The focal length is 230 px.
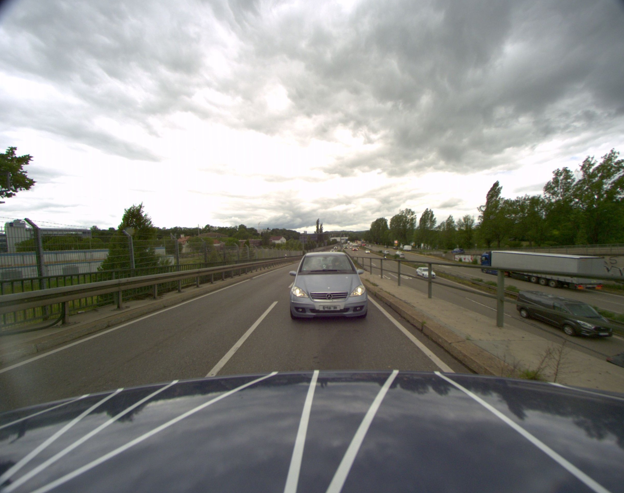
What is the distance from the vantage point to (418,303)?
6.40 m

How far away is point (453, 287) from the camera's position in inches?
1163

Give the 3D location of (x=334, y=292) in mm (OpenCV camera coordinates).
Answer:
(490, 1007, 5102)

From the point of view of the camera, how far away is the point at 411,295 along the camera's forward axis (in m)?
7.61

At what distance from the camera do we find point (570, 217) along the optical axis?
39.9 m

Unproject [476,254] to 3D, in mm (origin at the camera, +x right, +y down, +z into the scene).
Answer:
(37096, 1887, 52380)

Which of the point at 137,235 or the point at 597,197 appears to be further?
the point at 597,197

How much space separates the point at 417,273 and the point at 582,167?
3749cm

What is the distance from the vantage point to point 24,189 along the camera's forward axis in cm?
625

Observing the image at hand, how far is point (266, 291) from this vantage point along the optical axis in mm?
10368

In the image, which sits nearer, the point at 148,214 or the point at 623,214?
the point at 148,214

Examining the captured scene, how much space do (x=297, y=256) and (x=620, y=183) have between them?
56.4 meters

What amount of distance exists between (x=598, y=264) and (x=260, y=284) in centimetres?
3414

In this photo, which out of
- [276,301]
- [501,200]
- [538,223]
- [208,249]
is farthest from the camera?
[501,200]

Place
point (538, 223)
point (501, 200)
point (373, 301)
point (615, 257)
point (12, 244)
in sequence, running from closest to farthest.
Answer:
point (12, 244)
point (373, 301)
point (615, 257)
point (538, 223)
point (501, 200)

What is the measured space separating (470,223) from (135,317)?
92.0 metres

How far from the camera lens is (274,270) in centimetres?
2286

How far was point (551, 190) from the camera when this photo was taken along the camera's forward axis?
45.8 meters

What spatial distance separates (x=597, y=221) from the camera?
137 ft

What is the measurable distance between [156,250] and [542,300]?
2549 cm

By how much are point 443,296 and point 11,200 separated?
29.5m

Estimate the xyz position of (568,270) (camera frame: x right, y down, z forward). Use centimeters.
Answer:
(2959, 276, 2643)
